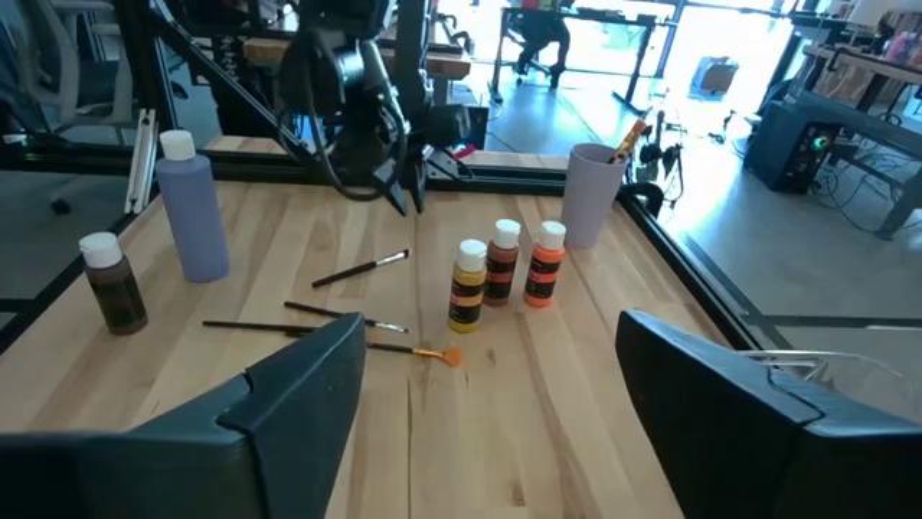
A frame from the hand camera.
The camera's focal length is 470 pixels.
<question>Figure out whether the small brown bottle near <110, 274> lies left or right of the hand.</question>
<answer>Left!</answer>
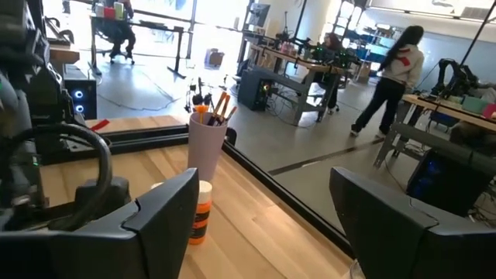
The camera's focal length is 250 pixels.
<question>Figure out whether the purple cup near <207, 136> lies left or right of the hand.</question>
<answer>Left!</answer>
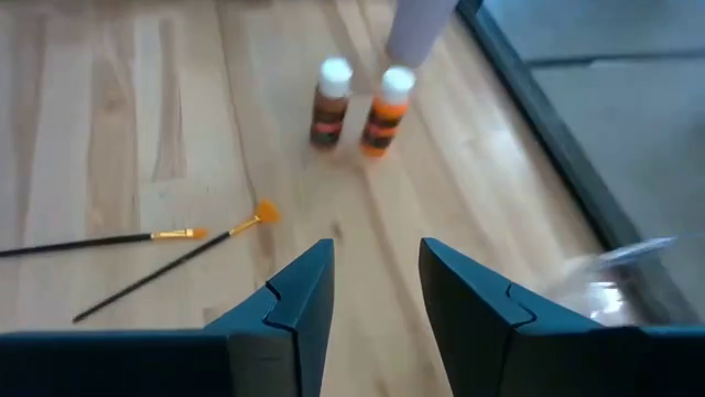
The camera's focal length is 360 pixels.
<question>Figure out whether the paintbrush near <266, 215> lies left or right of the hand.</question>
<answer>Left!</answer>
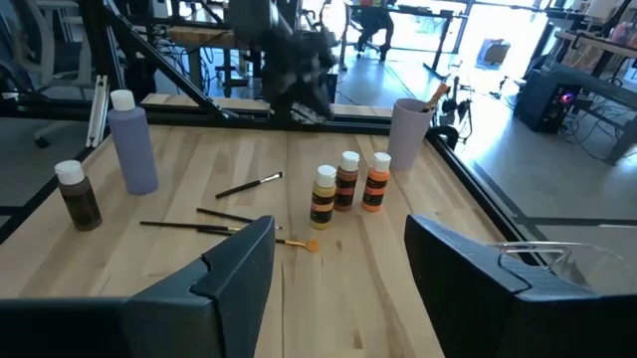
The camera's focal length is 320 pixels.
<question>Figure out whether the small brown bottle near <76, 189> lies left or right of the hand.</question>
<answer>Left!</answer>
